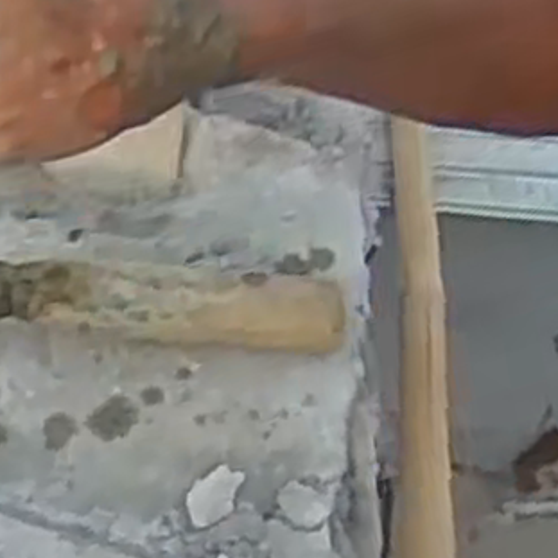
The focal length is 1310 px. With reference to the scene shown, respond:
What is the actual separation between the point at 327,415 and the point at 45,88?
0.268m

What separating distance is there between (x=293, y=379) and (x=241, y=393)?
0.023 metres

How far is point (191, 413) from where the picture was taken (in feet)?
1.743

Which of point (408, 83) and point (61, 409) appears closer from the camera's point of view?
point (408, 83)

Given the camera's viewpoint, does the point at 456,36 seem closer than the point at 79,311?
Yes

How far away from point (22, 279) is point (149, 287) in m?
0.052

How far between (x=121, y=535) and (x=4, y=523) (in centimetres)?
4.5

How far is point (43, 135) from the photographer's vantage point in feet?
1.006

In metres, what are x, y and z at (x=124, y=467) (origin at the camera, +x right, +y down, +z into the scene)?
(-0.061, 0.074, 0.519)

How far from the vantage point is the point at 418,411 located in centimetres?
173.5

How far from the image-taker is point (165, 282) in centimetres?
52.2

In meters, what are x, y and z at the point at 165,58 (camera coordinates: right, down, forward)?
(-0.028, -0.055, 0.320)

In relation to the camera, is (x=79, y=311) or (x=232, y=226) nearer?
(x=79, y=311)

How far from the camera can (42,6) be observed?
11.67 inches

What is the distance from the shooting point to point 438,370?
1.781 m

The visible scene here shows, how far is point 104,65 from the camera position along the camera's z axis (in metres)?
0.310

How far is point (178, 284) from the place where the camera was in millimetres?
524

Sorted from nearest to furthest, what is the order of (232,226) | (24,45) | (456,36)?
(24,45) < (456,36) < (232,226)

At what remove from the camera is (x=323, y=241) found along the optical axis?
1.957 ft

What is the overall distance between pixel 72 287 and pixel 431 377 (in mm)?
1288

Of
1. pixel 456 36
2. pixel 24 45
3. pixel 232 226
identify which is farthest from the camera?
pixel 232 226

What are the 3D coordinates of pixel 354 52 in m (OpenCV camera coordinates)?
(0.022, -0.065, 0.374)

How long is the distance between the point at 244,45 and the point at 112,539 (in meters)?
0.236
